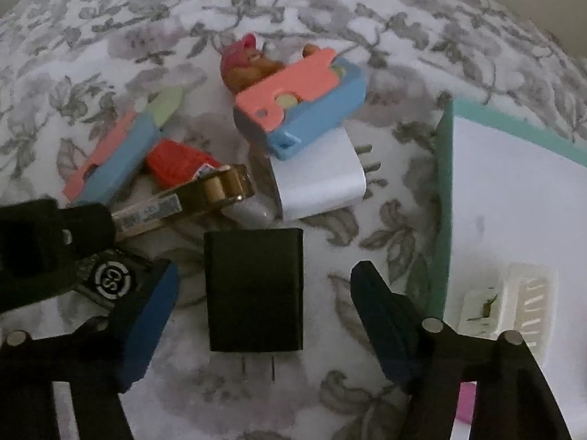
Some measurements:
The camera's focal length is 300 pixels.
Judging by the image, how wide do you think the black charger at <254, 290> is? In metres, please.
Just about 0.039 m.

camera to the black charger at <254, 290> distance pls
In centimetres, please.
I'd say 11.4 cm.

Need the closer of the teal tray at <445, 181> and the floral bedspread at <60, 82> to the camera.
I'd say the teal tray.

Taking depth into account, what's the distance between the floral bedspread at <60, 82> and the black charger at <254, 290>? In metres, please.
It comes to 0.263 m.

